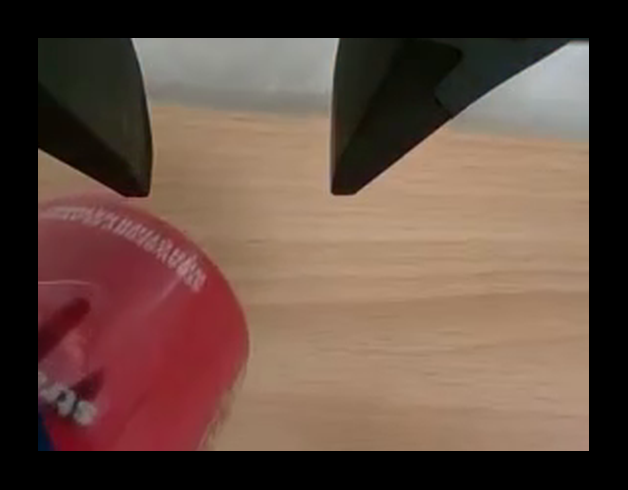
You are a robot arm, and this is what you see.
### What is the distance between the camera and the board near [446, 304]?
7.2 in

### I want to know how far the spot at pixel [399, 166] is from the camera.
6.7 in

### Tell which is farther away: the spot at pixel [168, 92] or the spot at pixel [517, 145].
the spot at pixel [168, 92]

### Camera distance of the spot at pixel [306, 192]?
6.7 in

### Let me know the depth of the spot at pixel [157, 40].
8.0 in

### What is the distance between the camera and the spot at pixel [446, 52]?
2.4 in

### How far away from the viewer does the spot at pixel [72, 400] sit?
3.7 in

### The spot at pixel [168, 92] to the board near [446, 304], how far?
4.3 in

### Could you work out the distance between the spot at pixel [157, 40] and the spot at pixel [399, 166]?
3.5 in

